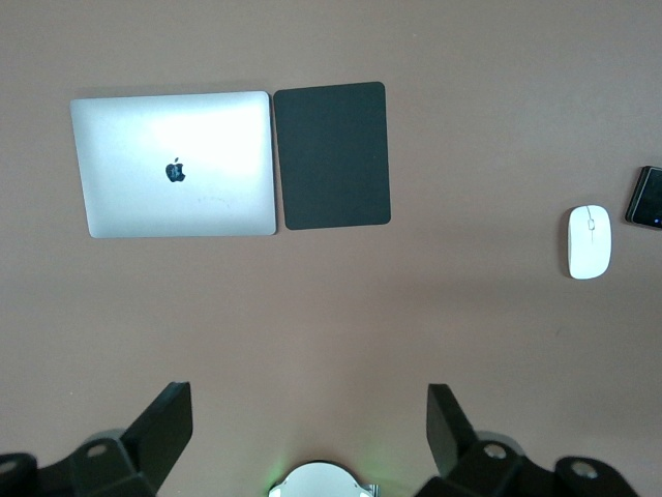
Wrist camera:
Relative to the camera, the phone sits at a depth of 58.9 centimeters.
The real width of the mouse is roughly 6.2 centimeters.
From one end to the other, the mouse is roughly 11.0 centimeters.
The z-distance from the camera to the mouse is 58.6 centimeters.
